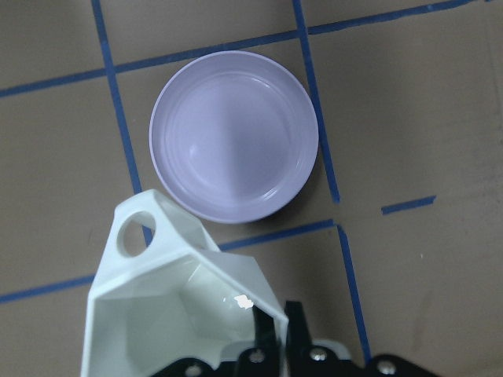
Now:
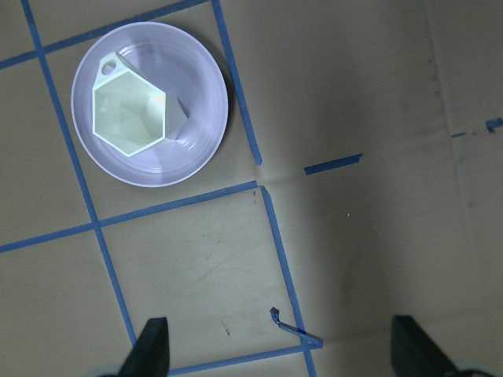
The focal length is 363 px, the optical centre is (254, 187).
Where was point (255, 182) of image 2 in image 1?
[331, 221]
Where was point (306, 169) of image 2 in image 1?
[382, 208]
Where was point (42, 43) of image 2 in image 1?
[114, 62]
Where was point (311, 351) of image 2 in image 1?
out of view
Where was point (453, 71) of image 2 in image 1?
out of view
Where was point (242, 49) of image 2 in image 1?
[327, 88]
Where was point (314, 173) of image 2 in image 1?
[390, 213]
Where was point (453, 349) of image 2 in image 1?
out of view
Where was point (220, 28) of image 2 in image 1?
[306, 66]
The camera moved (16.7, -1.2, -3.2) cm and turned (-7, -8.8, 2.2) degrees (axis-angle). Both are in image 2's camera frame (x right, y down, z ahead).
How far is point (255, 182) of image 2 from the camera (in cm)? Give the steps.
Match in image 1: (331, 221)
Lens distortion: small
With the camera's turn undone = (331, 221) rotated by (7, 8.8, -2.2) degrees = (392, 173)
Shift in x = 392 - 255 = 137 px
Pixels from centre = 392 - 254 = 138 px
Depth = (focal length · move right - pixels from centre · move ahead) / shift = (363 · 16.7 - 138 · (-3.2)) / 137 = (6062.1 - (-441.6)) / 137 = 6503.7 / 137 = 47.5 cm
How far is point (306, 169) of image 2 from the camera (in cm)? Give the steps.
Match in image 1: (382, 208)
Lens distortion: small
With the camera's turn undone = (382, 208) rotated by (7, 8.8, -2.2) degrees = (449, 157)
Shift in x = 449 - 306 = 143 px
Pixels from centre = 449 - 254 = 195 px
Depth = (focal length · move right - pixels from centre · move ahead) / shift = (363 · 16.7 - 195 · (-3.2)) / 143 = (6062.1 - (-624)) / 143 = 6686.1 / 143 = 46.8 cm
